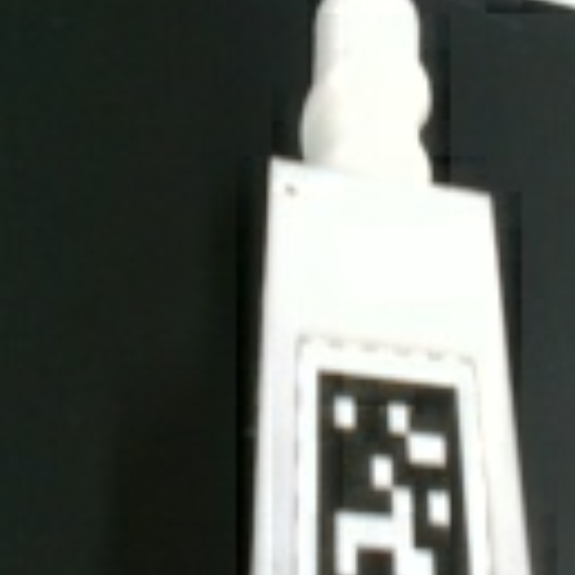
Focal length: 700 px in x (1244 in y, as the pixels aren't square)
The real-world distance between the spot at pixel (234, 532) and the black desk near (24, 318) is approximately 4.5 centimetres.
The real-world distance between the spot at pixel (46, 73) and the spot at pixel (198, 528) is approximately 7.0 centimetres.
The real-world distance between the spot at pixel (532, 541) and the spot at pixel (73, 149) is approximately 10.1 centimetres.
The real-world distance between the spot at pixel (198, 332) and the spot at pixel (64, 220) is approximately 3.0 centimetres.
Between the spot at pixel (234, 532) and the spot at pixel (46, 73), the object deeper in the scene is the spot at pixel (46, 73).
